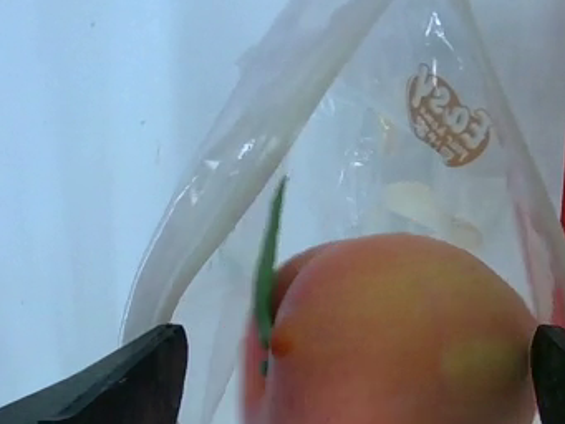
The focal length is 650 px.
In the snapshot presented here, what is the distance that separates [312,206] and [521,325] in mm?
258

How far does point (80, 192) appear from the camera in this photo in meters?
0.600

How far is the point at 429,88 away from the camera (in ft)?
1.099

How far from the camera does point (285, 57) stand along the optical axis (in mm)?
409

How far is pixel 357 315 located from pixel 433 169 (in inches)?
8.51

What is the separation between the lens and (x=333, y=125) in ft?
1.237

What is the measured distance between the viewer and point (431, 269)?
0.452 ft

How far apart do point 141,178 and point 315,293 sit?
0.415 meters

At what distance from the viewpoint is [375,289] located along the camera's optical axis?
133 mm

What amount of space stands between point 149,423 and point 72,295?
52.3 centimetres

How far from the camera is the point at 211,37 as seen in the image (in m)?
0.467

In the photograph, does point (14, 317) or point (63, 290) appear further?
point (14, 317)

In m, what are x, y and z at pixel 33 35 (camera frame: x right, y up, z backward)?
(-0.229, 0.163, -0.646)

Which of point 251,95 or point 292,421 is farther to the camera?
point 251,95

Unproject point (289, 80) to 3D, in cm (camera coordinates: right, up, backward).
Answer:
(0.5, 8.0, -40.3)

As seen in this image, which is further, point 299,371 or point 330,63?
point 330,63

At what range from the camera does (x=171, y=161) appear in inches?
19.84

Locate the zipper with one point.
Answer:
(234, 166)
